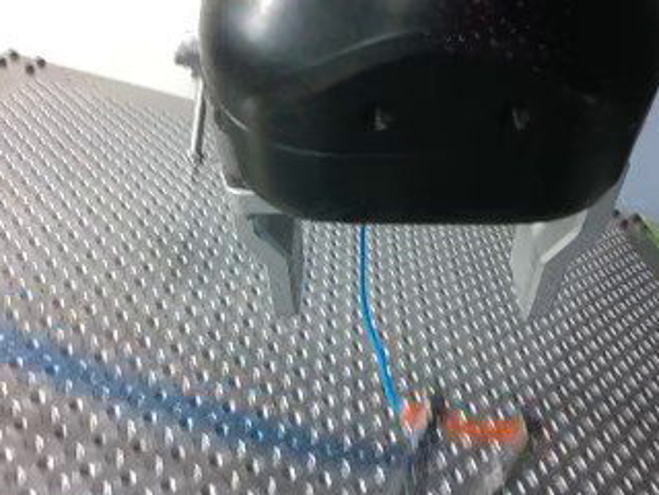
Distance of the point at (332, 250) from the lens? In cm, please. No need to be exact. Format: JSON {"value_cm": 56}
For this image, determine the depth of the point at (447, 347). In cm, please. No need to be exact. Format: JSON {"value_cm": 48}
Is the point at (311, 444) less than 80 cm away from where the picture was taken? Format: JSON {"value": true}
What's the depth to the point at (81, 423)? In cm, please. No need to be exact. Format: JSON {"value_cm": 34}
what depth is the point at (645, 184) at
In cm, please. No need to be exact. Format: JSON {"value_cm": 87}
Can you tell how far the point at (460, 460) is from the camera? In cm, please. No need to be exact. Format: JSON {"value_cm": 38}
